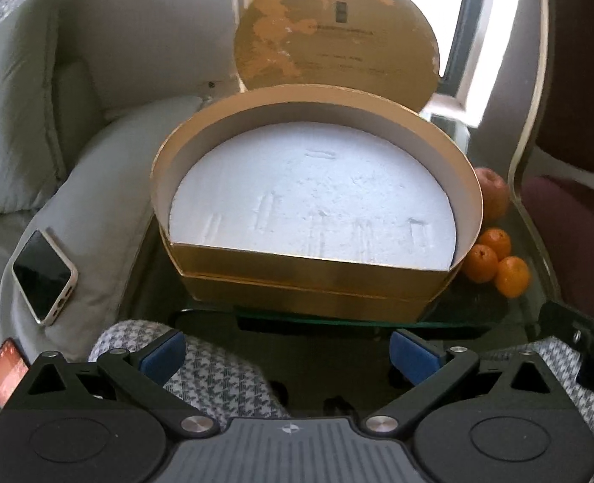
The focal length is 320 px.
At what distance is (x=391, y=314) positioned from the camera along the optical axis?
0.276 m

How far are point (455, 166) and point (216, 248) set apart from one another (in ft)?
0.993

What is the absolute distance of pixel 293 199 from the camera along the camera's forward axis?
1.206 feet

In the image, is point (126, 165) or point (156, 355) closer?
point (156, 355)

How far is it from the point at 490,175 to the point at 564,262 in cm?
20.9

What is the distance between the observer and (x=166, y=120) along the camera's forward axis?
1.563ft

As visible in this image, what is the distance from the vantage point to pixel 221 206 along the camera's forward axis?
14.06 inches

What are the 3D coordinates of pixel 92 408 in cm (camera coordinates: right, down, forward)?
(-4.8, 3.8, 5.5)

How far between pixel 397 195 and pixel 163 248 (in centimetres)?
29.4

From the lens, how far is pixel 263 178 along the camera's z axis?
1.274ft

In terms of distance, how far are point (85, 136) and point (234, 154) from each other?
39.6 centimetres

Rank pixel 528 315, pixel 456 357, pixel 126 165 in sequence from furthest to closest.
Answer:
1. pixel 126 165
2. pixel 528 315
3. pixel 456 357

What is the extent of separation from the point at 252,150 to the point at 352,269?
261 millimetres

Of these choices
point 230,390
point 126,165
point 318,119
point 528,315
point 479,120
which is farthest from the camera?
point 479,120

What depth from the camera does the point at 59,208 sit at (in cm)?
37.2

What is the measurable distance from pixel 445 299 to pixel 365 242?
112 millimetres

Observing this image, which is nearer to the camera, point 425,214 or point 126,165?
point 425,214

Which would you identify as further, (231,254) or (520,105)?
(520,105)

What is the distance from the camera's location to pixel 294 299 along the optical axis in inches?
10.69

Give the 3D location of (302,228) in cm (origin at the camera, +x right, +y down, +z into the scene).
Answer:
(0.5, -1.4, 34.0)

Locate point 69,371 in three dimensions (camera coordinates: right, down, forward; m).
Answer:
(-0.068, 0.038, 0.070)

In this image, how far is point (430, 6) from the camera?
0.497 metres

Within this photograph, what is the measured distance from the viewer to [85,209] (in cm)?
36.2
